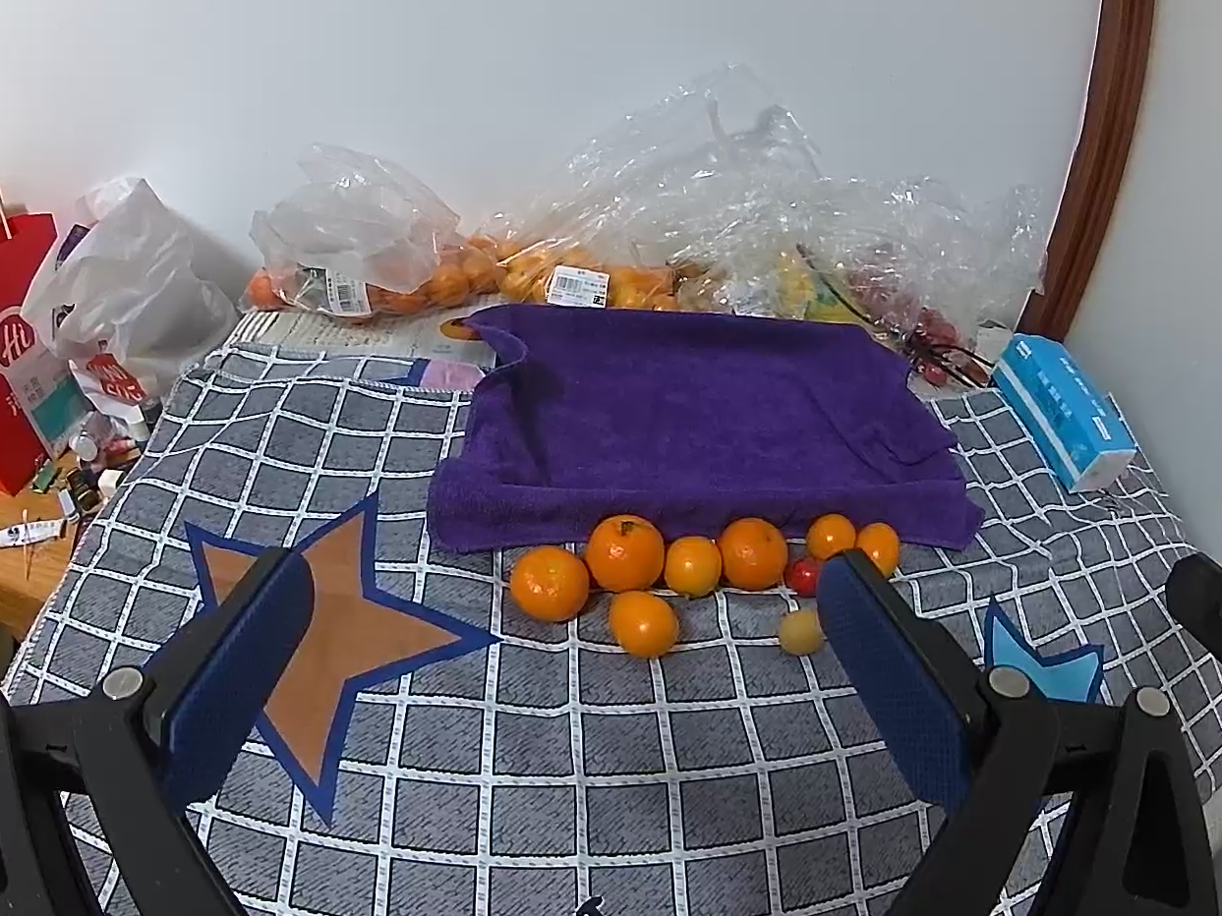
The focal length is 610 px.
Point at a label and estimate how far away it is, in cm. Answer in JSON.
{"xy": [573, 286], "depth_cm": 54.7}
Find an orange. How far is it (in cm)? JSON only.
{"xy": [622, 556], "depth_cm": 30.8}
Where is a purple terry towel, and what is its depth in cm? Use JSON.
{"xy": [687, 424], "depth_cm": 44.2}
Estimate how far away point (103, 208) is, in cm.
53.6
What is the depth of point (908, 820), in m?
0.202
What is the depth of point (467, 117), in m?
0.545
